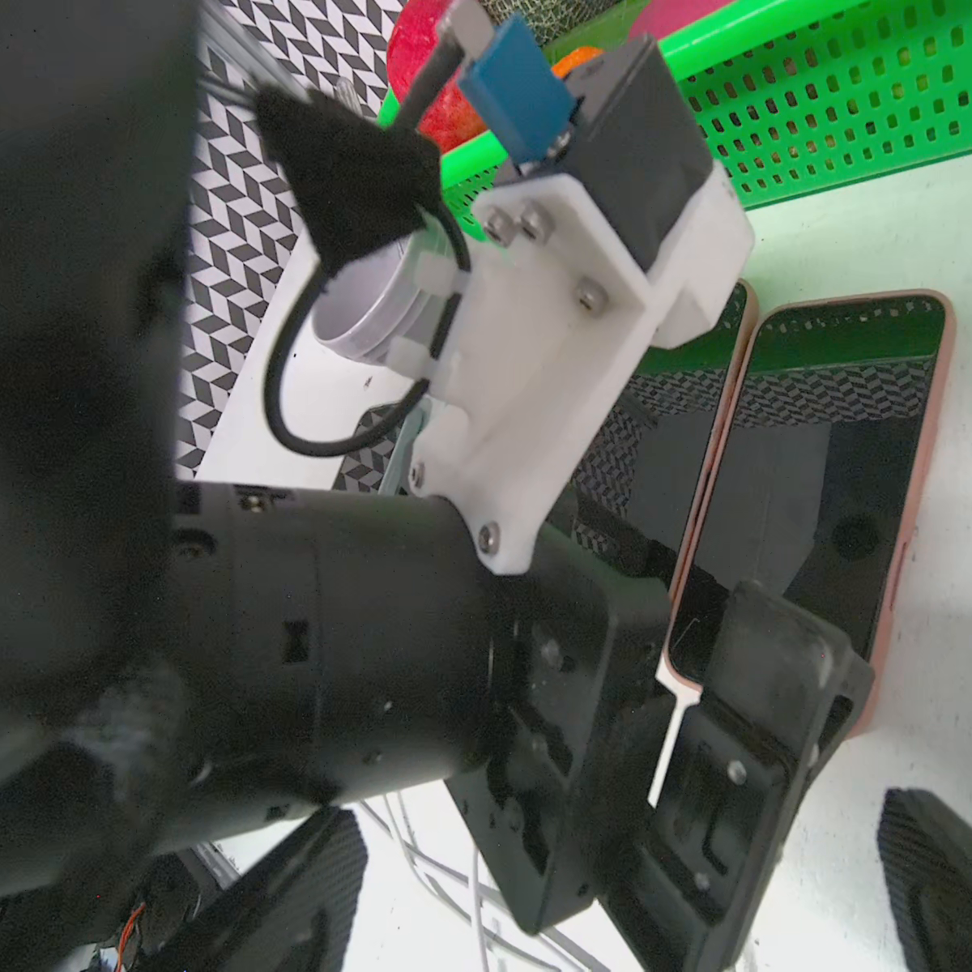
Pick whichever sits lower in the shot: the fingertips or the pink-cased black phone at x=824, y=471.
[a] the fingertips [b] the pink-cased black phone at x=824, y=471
[a]
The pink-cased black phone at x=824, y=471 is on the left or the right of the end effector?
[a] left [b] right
[b]
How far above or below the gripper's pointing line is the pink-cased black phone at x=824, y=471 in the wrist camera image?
Up: 13 mm
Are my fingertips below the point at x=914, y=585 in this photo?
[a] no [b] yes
[b]
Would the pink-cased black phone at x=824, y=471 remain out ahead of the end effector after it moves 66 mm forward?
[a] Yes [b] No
[a]
